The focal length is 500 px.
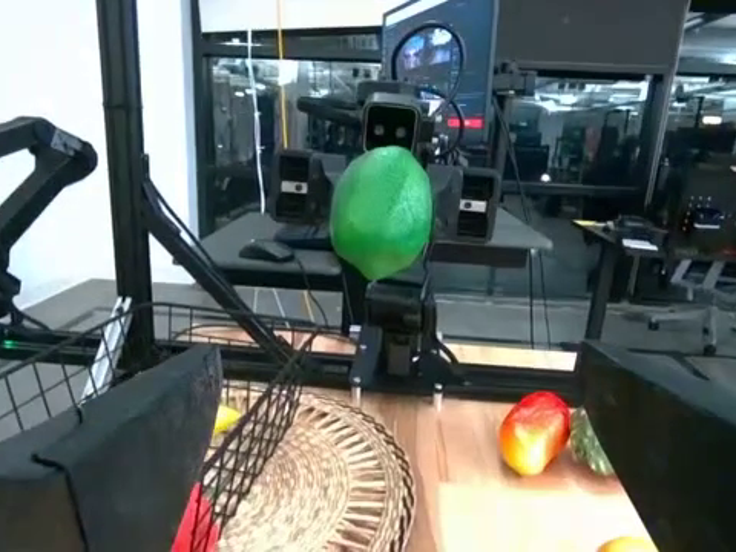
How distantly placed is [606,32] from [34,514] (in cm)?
388.9

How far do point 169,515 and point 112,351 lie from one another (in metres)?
0.610

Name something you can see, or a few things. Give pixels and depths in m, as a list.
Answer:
- lime (381, 210): 0.292 m
- red-yellow mango (534, 434): 0.515 m

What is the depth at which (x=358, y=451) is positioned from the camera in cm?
52.2

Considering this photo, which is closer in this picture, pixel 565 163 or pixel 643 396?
pixel 643 396

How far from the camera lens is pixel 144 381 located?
8.3 cm

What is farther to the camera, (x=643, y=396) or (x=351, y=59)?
(x=351, y=59)

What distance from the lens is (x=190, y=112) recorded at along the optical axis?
3.579m

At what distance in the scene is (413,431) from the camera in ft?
1.900

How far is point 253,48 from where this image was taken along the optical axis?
344.5cm

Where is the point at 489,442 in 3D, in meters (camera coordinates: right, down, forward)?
(0.139, 0.190, 0.569)

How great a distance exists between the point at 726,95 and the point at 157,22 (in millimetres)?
3776

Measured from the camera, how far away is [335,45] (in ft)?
11.168

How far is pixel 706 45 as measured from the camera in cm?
323.2

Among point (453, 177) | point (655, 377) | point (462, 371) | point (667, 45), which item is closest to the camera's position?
point (655, 377)

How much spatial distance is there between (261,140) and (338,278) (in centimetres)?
289.4

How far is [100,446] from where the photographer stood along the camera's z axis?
0.064 metres

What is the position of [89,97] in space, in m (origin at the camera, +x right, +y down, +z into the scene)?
(-1.645, -1.056, 2.882)
